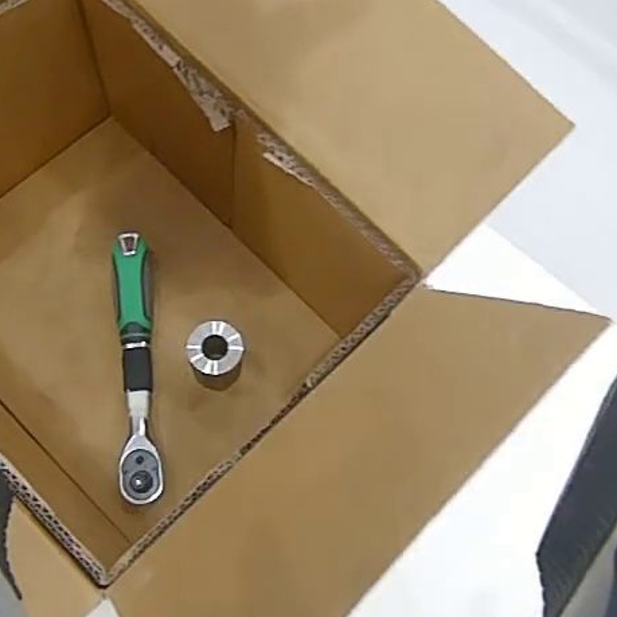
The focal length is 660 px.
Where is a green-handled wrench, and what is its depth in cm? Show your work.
Position in the image: (132, 274)
Edge pixels: (133, 232), (142, 504)
Apparent span = √((142 - 133)² + (504 - 232)²) = 272 px
True span ≈ 19.8 cm
Depth = focal length × true span / apparent span = 660 × 19.8 / 272 = 48.0 cm
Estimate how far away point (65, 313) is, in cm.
48.9
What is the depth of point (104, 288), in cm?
49.8
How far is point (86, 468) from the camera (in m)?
0.46
